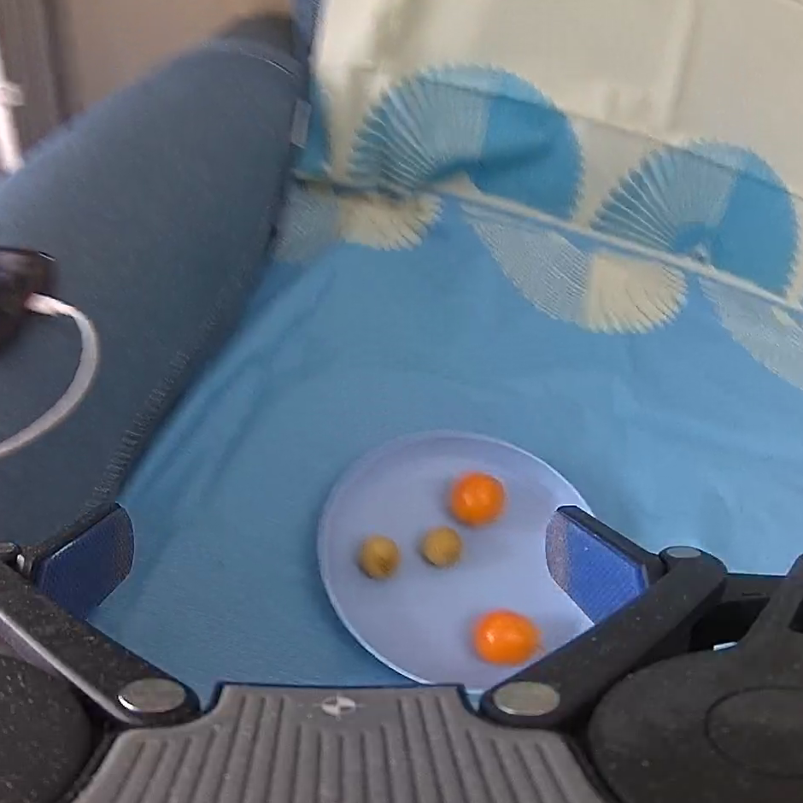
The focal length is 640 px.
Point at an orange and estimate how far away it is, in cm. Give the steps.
Location: (477, 494)
Opposite edges: (449, 499), (504, 499)
Size in pixels = 504 - 449 = 55 px
Actual size ≈ 3.9 cm
Depth = focal length * actual size / size in pixels = 640 * 3.9 / 55 = 45.4 cm
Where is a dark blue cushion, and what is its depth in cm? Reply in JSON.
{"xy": [155, 196], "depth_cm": 45.7}
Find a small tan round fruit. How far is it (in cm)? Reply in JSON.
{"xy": [378, 555], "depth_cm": 39.3}
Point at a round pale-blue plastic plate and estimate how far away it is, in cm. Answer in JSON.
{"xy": [415, 621], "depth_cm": 37.9}
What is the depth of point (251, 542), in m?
0.415
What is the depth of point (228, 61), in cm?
64.2
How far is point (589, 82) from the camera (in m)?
0.599
